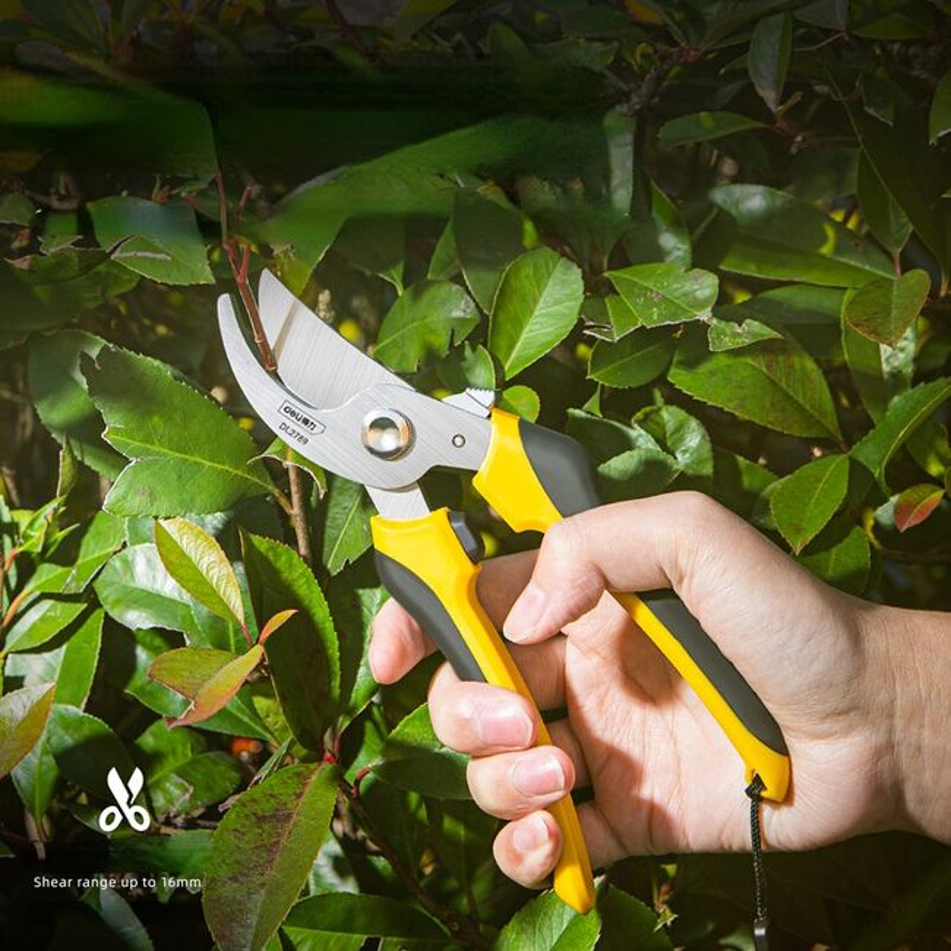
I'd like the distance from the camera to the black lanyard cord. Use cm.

44.3 cm

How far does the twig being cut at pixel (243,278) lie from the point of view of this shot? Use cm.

43.2 cm

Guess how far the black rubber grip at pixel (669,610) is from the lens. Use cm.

41.5 cm

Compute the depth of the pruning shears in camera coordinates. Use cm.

42.0 cm

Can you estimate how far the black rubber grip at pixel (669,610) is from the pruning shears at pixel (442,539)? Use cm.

6.2 cm

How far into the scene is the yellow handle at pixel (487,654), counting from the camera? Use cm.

42.0 cm

